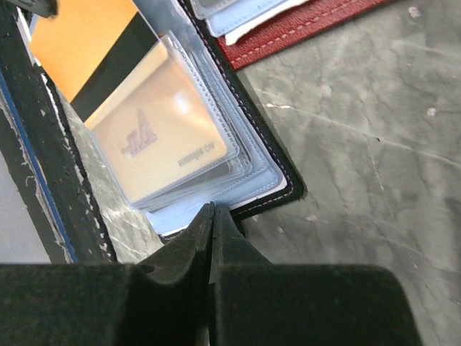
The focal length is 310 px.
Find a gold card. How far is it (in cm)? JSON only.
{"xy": [160, 140], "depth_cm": 14.2}
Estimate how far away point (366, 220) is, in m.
0.117
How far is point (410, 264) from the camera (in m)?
0.114
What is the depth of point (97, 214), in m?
0.234
